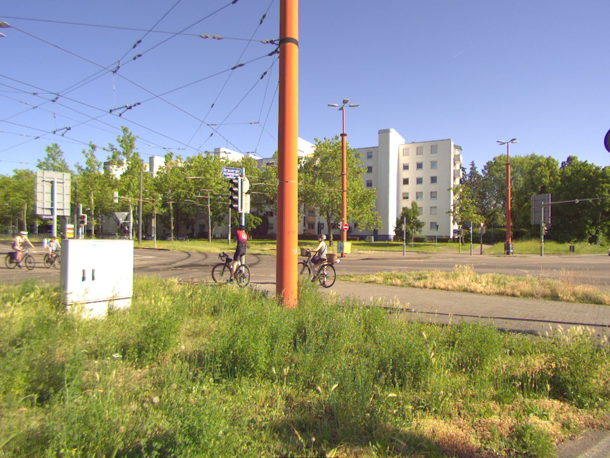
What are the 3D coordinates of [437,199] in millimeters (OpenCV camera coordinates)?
(24785, -5401, 70080)

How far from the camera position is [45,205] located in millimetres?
29427

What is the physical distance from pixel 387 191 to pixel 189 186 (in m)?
35.5

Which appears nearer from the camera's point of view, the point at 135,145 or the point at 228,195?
the point at 228,195

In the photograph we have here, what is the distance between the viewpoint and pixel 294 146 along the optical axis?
25.3 feet

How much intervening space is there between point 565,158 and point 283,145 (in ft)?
291

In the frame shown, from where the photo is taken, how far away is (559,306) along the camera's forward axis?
324 inches

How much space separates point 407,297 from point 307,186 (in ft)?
147

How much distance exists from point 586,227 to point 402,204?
27564mm

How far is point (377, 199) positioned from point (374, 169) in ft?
25.7

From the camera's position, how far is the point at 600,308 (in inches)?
314

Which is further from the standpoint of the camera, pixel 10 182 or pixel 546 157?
pixel 546 157

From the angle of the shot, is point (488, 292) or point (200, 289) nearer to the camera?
point (200, 289)

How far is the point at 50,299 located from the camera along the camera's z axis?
253 inches

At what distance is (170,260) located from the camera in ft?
80.2

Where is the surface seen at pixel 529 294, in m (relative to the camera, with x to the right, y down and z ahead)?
(5.99, 1.67, 9.95)

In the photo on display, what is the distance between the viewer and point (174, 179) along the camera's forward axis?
5917 cm

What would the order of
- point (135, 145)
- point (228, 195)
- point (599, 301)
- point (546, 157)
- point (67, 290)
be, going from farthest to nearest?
point (546, 157) → point (135, 145) → point (228, 195) → point (599, 301) → point (67, 290)

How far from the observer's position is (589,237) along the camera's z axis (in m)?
59.4

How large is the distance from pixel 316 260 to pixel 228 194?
3.63 metres

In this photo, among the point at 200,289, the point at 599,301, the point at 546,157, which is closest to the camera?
the point at 200,289

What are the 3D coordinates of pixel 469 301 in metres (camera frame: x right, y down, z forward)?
(3.81, 1.62, 8.67)

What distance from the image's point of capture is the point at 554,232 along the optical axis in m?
58.0
